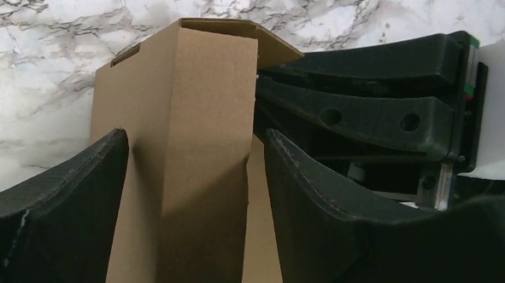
The camera is separated from the box located at (175, 86) by 0.124 m.
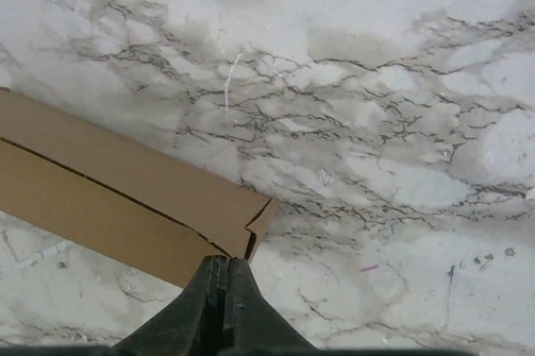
The camera is separated from the cardboard located at (24, 157) by 0.178 m.
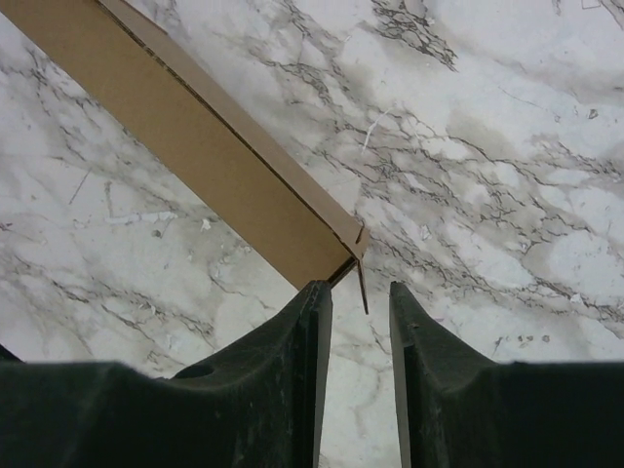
The camera is separated from the cardboard located at (108, 46) by 0.165 m.
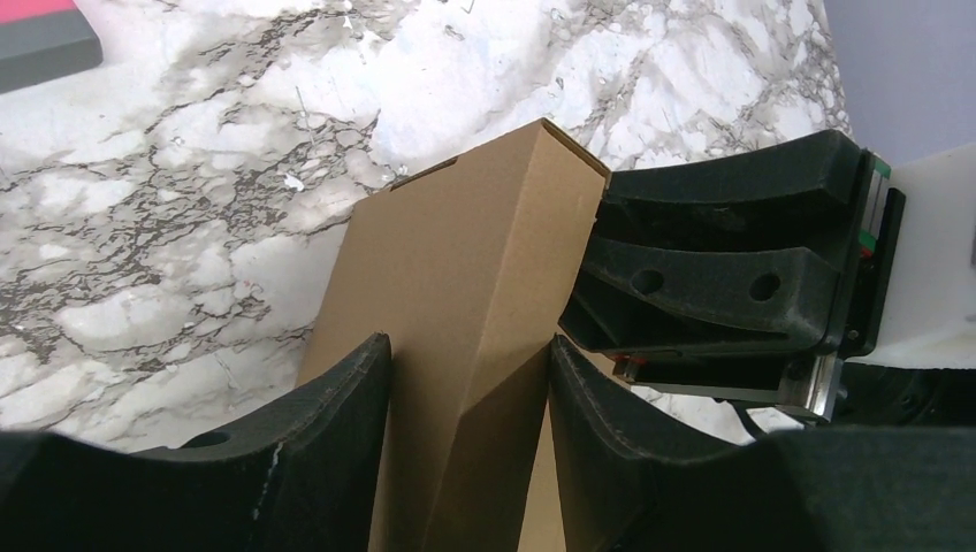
The camera is separated from the cardboard located at (465, 242) by 0.141 m.
